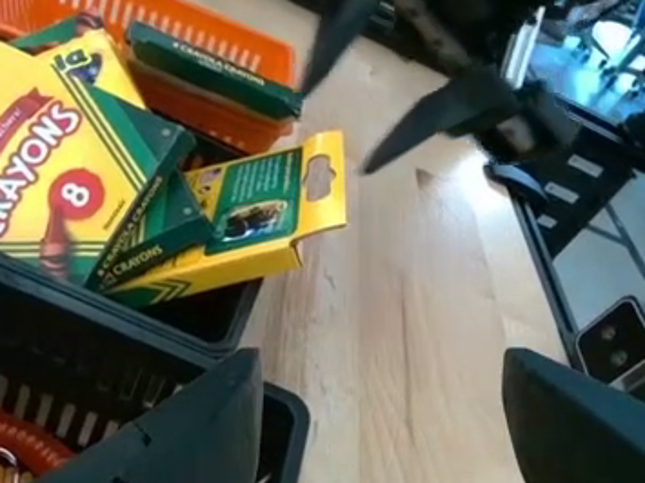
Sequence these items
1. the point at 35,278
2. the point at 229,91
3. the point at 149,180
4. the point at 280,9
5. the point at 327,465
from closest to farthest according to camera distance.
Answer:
the point at 35,278 < the point at 149,180 < the point at 327,465 < the point at 229,91 < the point at 280,9

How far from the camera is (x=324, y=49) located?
0.895 feet

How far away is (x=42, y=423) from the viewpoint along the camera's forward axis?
17.8 cm

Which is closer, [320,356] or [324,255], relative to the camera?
[320,356]

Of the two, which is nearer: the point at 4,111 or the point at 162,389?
the point at 162,389

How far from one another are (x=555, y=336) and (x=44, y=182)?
296 mm

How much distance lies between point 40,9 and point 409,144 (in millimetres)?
208

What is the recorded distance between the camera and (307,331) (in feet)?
0.894

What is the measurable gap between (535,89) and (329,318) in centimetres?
15.5

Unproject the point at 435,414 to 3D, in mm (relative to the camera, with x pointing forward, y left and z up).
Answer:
(266, -51, -79)

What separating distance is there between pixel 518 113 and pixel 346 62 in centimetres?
28.5

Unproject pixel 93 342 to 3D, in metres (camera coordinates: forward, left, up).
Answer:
(0.163, 0.064, -0.028)

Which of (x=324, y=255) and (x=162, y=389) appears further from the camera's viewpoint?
(x=324, y=255)

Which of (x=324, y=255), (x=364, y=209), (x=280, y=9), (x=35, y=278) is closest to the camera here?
(x=35, y=278)

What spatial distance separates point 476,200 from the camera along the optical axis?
455 mm

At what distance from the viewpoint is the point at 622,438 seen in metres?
0.070

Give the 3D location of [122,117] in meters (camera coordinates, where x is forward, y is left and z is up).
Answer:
(0.204, 0.069, 0.043)

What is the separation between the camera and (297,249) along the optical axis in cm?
19.1

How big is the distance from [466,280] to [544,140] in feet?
0.317

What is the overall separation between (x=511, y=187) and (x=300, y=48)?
0.226 m

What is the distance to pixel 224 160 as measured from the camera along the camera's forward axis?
0.257 m

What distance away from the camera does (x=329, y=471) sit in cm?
22.0

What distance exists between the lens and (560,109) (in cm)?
30.3
